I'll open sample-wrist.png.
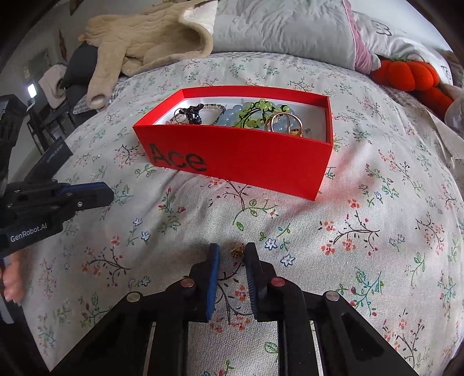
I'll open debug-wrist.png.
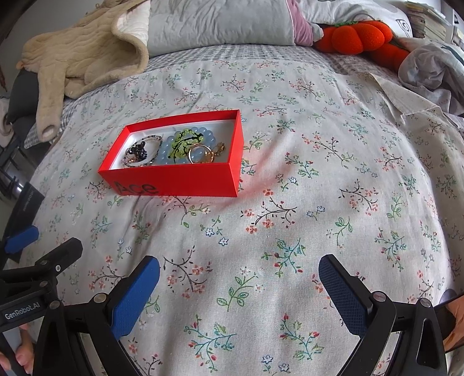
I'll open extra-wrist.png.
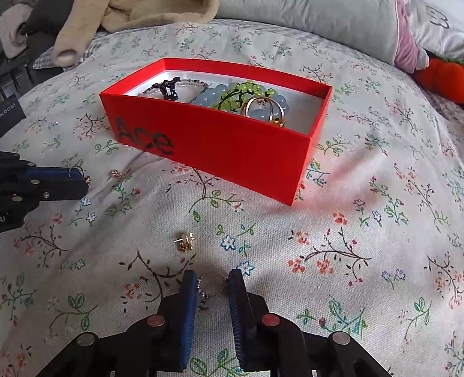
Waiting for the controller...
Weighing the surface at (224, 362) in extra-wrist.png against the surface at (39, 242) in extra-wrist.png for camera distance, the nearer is the surface at (224, 362) in extra-wrist.png.
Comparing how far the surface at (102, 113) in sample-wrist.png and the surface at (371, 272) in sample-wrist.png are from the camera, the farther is the surface at (102, 113) in sample-wrist.png.
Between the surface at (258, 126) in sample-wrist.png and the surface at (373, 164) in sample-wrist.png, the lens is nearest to the surface at (258, 126) in sample-wrist.png.
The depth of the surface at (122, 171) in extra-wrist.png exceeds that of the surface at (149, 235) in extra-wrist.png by 4.9 cm.
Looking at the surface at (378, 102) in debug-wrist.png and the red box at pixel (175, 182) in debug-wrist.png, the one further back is the surface at (378, 102) in debug-wrist.png.
